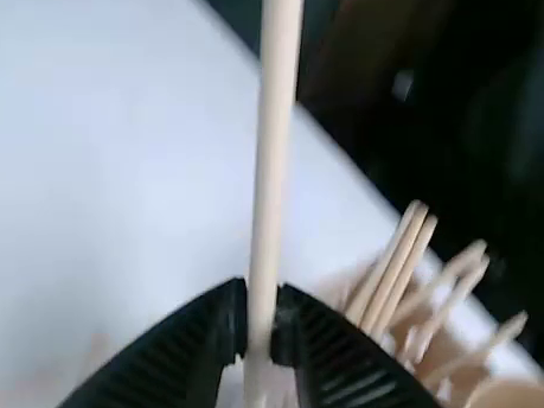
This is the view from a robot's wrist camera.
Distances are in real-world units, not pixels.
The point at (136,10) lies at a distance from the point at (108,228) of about 28.8 cm.
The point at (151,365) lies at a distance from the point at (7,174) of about 35.1 cm.
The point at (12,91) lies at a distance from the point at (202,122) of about 16.1 cm.
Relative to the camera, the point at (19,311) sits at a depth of 34.2 cm.
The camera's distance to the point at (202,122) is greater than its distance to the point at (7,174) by 10.7 cm.
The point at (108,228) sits 40.2 cm from the camera.
